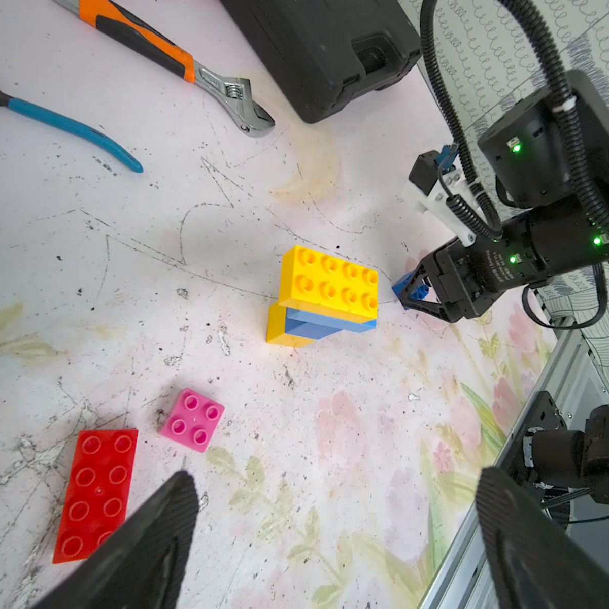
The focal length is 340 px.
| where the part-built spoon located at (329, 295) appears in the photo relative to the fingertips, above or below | Above |
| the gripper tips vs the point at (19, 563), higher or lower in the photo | Higher |
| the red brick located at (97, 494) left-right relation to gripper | Left |
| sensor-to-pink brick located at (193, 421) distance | 9.4 inches |
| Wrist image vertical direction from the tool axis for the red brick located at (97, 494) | Down |
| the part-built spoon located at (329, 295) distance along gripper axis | 4.9 inches |
